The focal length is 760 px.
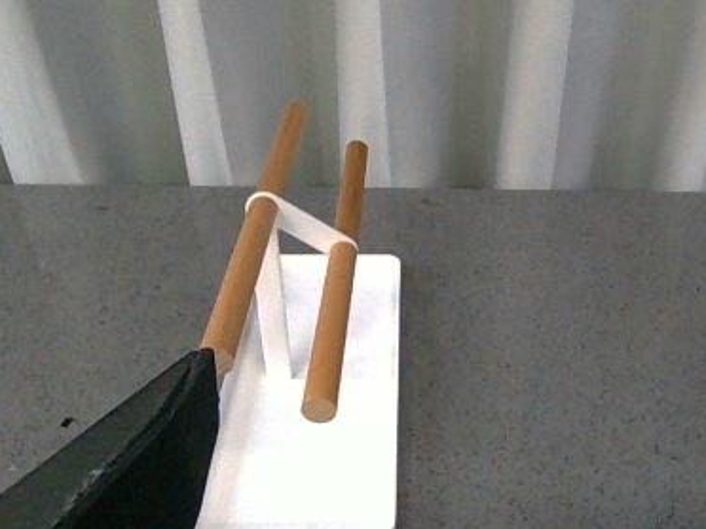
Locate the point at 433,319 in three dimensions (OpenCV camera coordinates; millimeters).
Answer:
(58, 39, 537)

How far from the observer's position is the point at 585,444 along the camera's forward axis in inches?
17.20

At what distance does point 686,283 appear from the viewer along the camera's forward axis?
562 millimetres

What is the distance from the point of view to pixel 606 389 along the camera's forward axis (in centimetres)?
47.2

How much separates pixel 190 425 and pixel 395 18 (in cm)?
54.1

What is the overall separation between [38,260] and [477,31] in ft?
1.289

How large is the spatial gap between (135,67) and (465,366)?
39.1 cm

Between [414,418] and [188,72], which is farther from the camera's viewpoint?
[188,72]

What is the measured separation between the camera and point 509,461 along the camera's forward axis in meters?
0.429

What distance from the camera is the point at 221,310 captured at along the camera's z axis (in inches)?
12.97

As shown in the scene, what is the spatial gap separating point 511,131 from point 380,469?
34.7 cm

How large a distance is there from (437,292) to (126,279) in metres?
0.232

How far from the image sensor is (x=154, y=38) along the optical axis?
64.4cm

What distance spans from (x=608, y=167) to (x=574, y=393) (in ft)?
0.957

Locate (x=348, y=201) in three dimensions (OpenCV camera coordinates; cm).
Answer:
(-0.2, -3.8, 45.8)

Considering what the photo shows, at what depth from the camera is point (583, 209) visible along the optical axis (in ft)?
2.163

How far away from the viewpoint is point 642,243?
61.0cm

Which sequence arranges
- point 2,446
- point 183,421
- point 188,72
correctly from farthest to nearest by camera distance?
point 188,72, point 2,446, point 183,421

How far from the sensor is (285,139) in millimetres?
457

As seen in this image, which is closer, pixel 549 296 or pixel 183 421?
pixel 183 421

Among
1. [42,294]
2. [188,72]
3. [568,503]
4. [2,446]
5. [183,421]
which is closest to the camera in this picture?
[183,421]

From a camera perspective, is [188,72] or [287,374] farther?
[188,72]

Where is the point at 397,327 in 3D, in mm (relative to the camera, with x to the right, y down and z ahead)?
(32, 43, 524)
